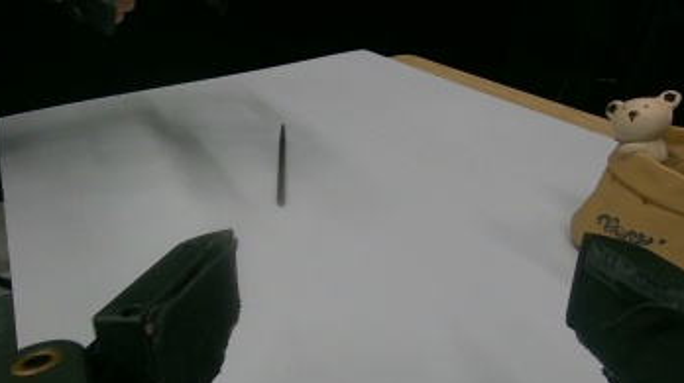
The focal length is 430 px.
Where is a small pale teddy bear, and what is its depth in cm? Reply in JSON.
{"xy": [641, 116], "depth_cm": 22.4}
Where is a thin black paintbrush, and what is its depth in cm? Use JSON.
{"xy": [282, 142], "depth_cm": 41.4}
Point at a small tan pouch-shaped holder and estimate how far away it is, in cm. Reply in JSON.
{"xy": [681, 205], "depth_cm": 21.7}
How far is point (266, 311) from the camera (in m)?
0.245
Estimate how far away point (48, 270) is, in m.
0.274
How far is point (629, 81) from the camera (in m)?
1.485
